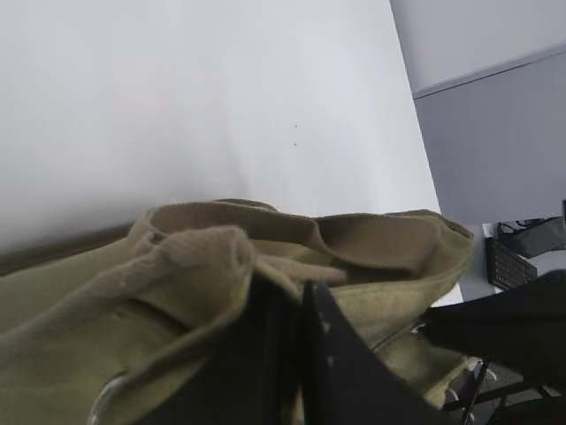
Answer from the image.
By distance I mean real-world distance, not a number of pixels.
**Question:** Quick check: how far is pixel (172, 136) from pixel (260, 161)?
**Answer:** 9.2 centimeters.

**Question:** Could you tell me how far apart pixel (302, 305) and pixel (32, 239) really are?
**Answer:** 20.8 centimeters.

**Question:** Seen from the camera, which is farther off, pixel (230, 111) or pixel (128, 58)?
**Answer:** Pixel (230, 111).

